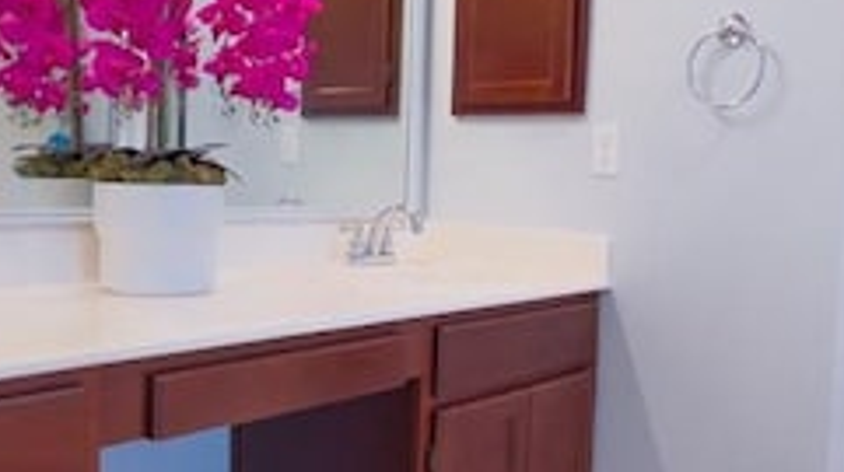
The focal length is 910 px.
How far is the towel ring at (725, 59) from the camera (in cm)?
189.8
